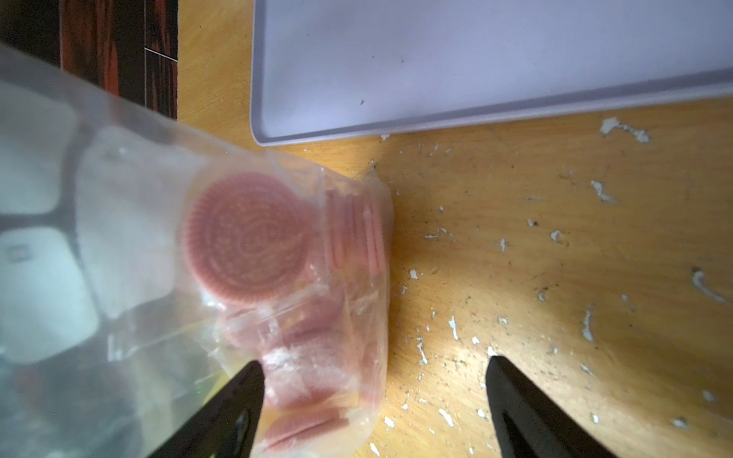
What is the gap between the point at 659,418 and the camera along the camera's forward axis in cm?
9.7

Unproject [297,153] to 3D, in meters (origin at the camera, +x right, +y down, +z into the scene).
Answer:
(-0.071, -0.067, 0.249)

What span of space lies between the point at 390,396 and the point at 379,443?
0.125 feet

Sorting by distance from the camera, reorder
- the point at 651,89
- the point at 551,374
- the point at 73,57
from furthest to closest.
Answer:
the point at 73,57 > the point at 551,374 > the point at 651,89

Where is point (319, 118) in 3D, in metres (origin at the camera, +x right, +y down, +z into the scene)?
(-0.045, -0.088, 0.222)

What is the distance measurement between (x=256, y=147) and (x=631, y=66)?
31.4cm

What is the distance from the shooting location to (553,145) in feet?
0.38

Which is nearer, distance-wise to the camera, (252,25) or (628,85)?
(628,85)

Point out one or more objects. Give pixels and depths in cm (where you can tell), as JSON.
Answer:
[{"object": "pink cookies", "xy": [245, 237]}, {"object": "table", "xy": [556, 237], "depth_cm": 11.7}]

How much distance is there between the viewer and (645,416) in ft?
0.33

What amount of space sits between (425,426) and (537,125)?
174mm

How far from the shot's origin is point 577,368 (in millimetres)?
112

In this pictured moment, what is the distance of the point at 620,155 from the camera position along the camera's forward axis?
0.10m

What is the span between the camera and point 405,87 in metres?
0.17

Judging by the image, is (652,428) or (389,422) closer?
(652,428)

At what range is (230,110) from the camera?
1.167ft

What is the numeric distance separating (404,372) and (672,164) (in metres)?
0.16

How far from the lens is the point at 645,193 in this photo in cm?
9.8
